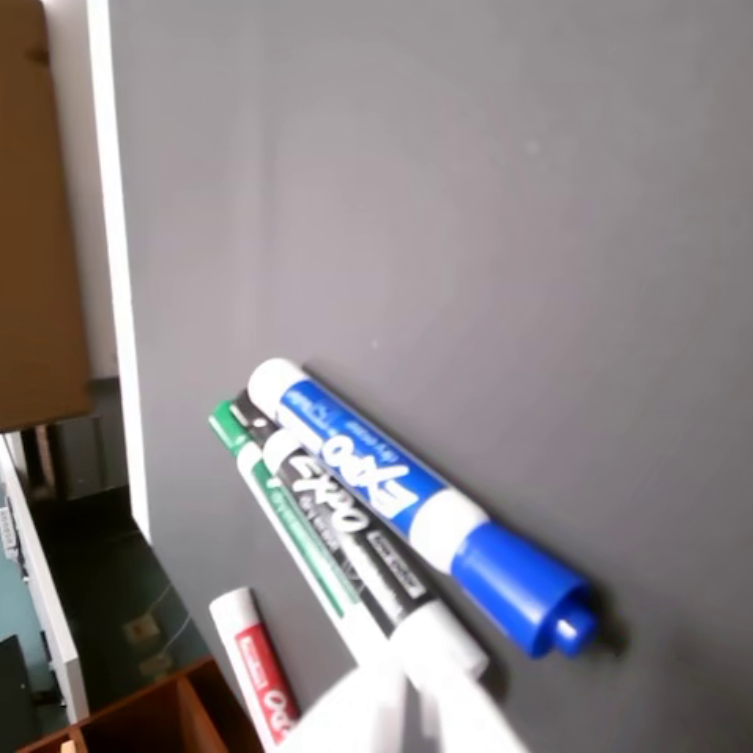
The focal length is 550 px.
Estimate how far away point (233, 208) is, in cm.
20.3
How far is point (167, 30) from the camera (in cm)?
22.3
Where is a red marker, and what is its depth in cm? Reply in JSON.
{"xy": [268, 697], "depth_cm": 22.7}
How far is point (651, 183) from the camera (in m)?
0.087
